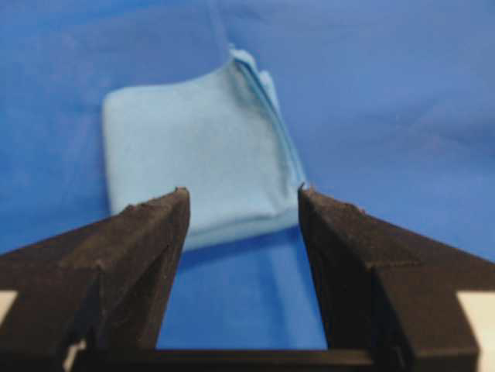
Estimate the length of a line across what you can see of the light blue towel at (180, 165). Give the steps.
Actual span ≈ 14.4 cm
Edge pixels: (108, 190), (285, 129)
Span in the image = √((285 - 108)² + (190 - 129)²) = 187 px
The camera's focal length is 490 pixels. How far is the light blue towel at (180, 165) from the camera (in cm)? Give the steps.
Distance from the camera = focal length · actual span / span in the image = 490 · 14.4 / 187 = 37.7 cm
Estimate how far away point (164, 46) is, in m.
0.45
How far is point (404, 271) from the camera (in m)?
0.08
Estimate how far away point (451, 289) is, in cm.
7.5
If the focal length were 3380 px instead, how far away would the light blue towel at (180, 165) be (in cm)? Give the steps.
Distance from the camera = focal length · actual span / span in the image = 3380 · 14.4 / 187 = 260.3 cm
